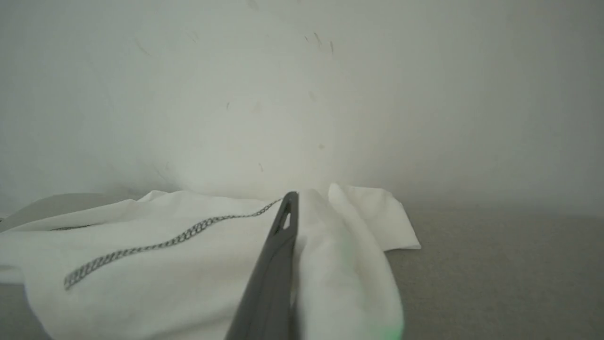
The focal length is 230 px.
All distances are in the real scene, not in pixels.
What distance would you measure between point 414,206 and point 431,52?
25.6 cm

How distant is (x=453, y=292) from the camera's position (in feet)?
0.71

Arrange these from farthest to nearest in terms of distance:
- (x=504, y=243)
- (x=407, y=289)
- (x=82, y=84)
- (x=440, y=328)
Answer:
(x=82, y=84) → (x=504, y=243) → (x=407, y=289) → (x=440, y=328)

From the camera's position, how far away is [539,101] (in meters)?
0.27

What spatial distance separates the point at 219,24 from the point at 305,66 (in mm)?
125

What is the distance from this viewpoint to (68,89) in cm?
42.9

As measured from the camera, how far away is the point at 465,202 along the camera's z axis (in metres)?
0.38

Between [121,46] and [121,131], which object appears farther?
[121,131]

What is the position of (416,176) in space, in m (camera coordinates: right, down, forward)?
(0.190, 0.013, 0.375)

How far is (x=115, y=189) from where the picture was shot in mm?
607

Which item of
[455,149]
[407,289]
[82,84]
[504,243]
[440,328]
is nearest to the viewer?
[440,328]

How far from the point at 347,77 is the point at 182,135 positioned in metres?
0.32

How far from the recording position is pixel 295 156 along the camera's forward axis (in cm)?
40.6

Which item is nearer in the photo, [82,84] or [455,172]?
[455,172]

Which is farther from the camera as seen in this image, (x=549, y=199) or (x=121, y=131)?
(x=121, y=131)

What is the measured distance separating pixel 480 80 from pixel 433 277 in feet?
0.77

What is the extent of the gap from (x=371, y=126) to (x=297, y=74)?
0.426ft

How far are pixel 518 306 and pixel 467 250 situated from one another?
0.07m

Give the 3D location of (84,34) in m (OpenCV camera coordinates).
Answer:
(-0.341, -0.213, 0.350)

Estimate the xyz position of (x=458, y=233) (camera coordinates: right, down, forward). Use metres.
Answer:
(0.195, 0.081, 0.279)

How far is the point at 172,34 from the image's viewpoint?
0.32m

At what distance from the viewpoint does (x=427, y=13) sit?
0.806 ft

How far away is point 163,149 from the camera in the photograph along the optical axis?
47.2 cm
